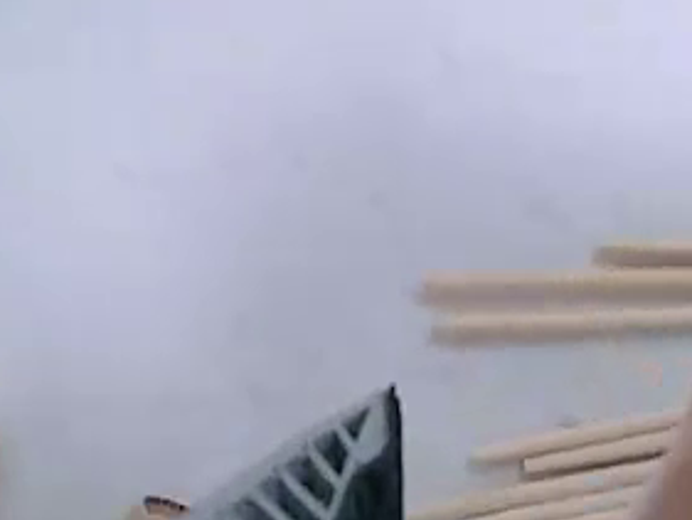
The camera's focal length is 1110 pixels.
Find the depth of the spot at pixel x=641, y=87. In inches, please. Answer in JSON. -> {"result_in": 12.6}
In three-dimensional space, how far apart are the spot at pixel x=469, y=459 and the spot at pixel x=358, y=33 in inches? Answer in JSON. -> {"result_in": 5.4}
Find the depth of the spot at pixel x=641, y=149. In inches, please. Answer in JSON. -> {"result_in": 12.5}
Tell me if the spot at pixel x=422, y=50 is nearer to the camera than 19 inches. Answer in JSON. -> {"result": true}
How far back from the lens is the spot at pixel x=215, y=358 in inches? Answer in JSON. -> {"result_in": 13.8}
